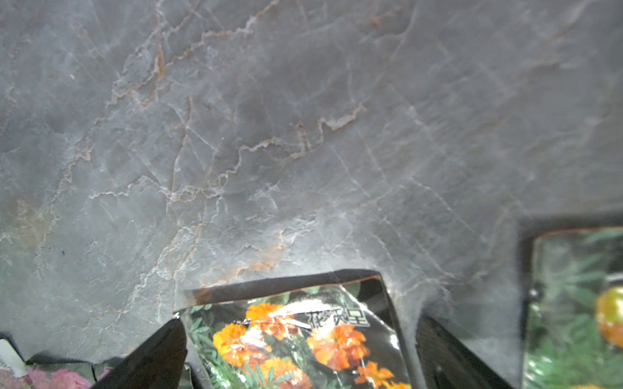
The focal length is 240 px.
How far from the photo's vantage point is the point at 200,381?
157mm

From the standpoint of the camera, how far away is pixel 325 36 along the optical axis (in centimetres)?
7.6

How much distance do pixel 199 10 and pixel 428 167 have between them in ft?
0.31

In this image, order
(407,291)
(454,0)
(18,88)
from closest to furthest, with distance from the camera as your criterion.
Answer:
(454,0)
(407,291)
(18,88)

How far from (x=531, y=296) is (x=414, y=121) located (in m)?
0.07

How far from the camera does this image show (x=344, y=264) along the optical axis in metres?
0.10

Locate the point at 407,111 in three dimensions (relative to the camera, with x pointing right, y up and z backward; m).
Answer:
(0.030, 0.024, -0.076)

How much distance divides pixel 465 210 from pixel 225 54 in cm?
9.6

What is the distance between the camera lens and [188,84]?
9.4 centimetres

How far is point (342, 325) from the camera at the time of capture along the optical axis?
107 mm

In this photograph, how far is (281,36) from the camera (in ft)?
0.26

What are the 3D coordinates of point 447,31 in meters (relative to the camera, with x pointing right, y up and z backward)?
(0.037, 0.042, -0.068)

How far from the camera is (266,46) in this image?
0.267 feet

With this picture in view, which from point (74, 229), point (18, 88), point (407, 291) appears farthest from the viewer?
point (74, 229)

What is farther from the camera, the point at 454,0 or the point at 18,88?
the point at 18,88

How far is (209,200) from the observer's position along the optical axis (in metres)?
0.11

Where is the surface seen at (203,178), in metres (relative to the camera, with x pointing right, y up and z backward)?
(-0.048, 0.007, -0.105)

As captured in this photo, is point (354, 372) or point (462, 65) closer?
point (462, 65)

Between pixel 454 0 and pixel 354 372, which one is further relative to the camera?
pixel 354 372

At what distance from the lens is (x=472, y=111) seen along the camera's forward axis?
7.2 cm

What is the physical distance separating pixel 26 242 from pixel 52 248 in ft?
0.09

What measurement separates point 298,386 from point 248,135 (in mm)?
121

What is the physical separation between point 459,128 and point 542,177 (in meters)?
0.03
